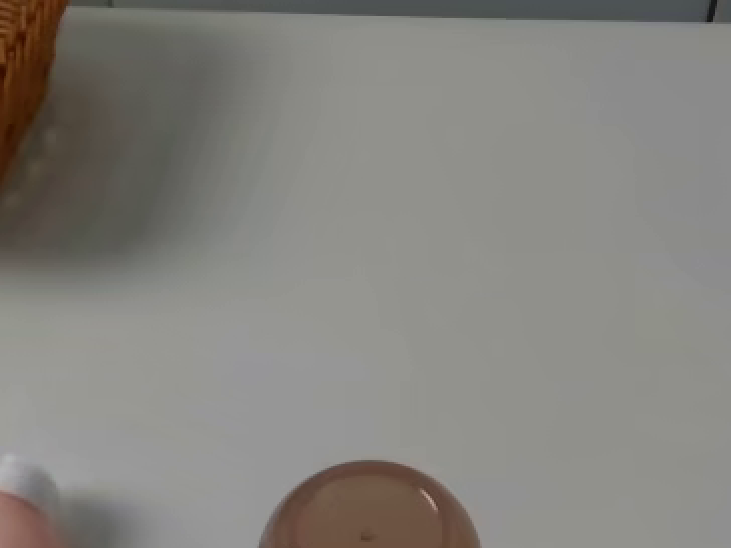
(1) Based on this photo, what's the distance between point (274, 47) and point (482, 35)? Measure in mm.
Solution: ~112 millimeters.
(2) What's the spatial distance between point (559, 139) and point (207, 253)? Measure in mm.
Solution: ~182 millimeters.
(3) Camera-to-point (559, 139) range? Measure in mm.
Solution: ~593 millimeters.
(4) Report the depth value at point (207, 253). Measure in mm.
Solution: ~538 millimeters.
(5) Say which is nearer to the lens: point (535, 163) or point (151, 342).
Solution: Point (151, 342).
